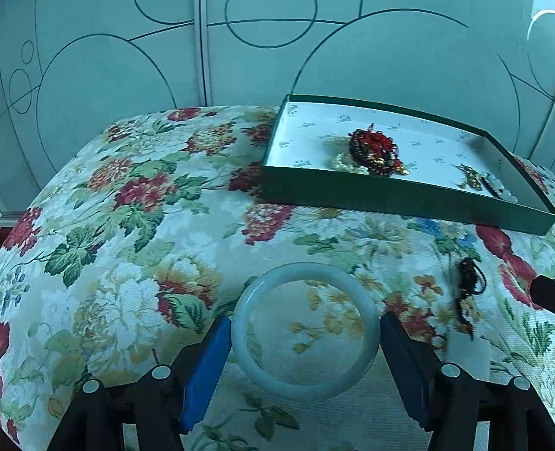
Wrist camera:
(1) Work out how far the white card at (469, 351) is from the floral cloth at (131, 242). Give it in centimeters.
Solution: 26.1
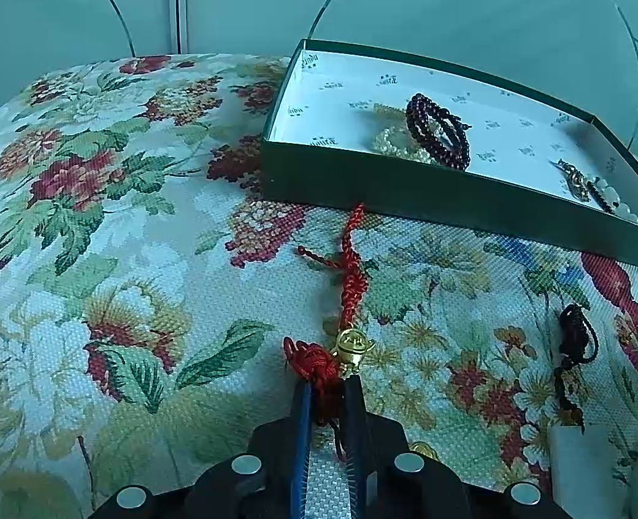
(2) Work out how far the green box at (447, 194) is from the surface at (491, 58). Give it in centimeters.
Solution: 32.9
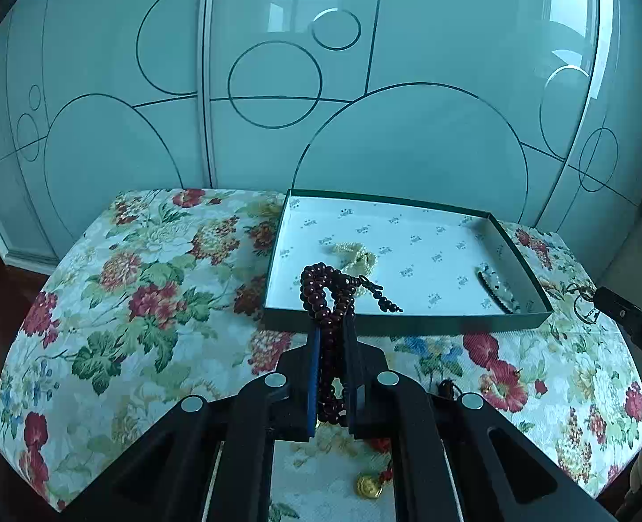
(3) Work out how far the floral tablecloth at (151, 299) is from the green box at (400, 322). Give it in centimeters.
Solution: 26.0
